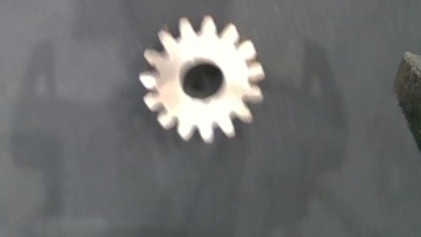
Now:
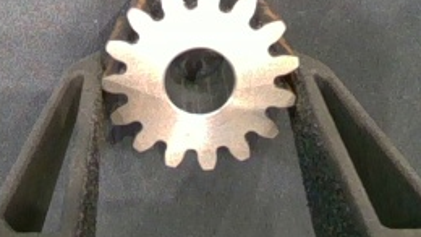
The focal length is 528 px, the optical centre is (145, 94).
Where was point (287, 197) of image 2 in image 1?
[261, 174]
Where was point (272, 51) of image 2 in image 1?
[247, 63]
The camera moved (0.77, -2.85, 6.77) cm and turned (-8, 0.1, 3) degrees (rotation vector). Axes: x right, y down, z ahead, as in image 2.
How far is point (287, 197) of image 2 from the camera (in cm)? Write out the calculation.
In image 1: (261, 174)
Lens distortion: small
Corrected for the turn = (261, 174) rotated by (8, -0.1, -3) degrees = (261, 94)
Shift in y = 94 - 197 = -103 px
Pixels from centre = 94 - 94 = 0 px
Depth = (focal length × move down - pixels from centre × move ahead) / shift = (528 × (-2.85) - 0 × 6.77) / (-103) = (-1504.8 - 0) / (-103) = -1504.8 / (-103) = 14.6 cm
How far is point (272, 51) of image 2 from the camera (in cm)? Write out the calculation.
In image 1: (247, 63)
Lens distortion: small
Corrected for the turn = (247, 63) rotated by (8, -0.1, -3) degrees = (244, -17)
Shift in y = -17 - 51 = -68 px
Pixels from centre = -17 - 94 = -111 px
Depth = (focal length × move down - pixels from centre × move ahead) / shift = (528 × (-2.85) - (-111) × 6.77) / (-68) = (-1504.8 - (-751.47)) / (-68) = -753.33 / (-68) = 11.1 cm
